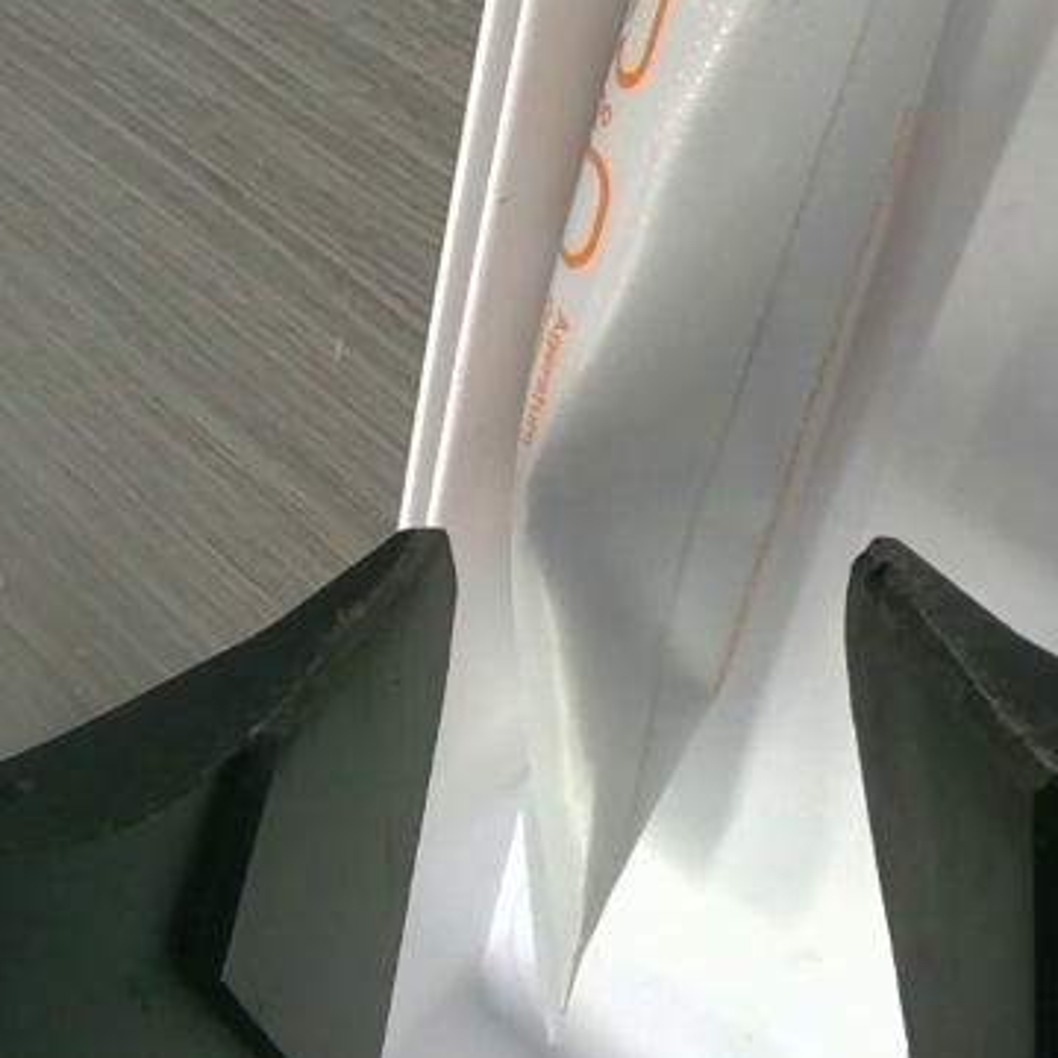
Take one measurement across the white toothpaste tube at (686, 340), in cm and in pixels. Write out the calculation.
Real size ≈ 3.4 cm
Endpoints: (547, 299), (826, 381)
Apparent size = √((826 - 547)² + (381 - 299)²) = 291 px
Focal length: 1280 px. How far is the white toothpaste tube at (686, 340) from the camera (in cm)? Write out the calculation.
Depth = focal length × real size / apparent size = 1280 × 3.4 / 291 = 15.0 cm
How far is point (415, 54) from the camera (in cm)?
20.1
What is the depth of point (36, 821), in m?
0.07
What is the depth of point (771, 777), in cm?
18.5
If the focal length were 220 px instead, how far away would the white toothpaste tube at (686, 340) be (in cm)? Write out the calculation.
Depth = focal length × real size / apparent size = 220 × 3.4 / 291 = 2.6 cm
